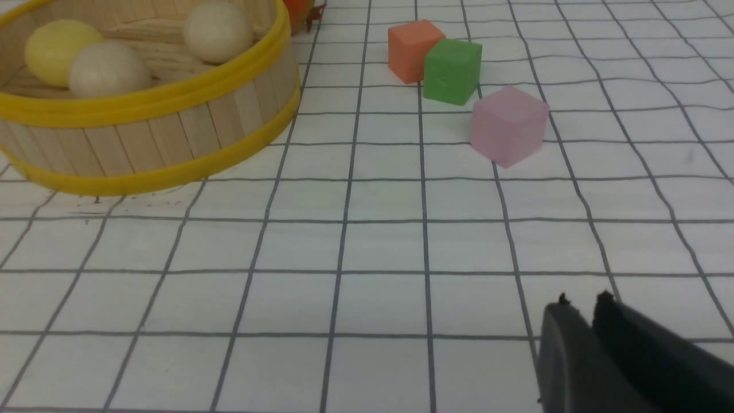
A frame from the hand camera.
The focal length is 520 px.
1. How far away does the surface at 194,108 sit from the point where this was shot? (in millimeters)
317 mm
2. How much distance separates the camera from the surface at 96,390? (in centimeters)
23.8 cm
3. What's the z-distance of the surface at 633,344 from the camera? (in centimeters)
9.1 cm
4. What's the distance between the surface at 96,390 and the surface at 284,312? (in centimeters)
9.0 cm
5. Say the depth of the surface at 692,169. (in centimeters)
32.7 cm
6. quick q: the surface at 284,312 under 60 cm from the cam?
Yes
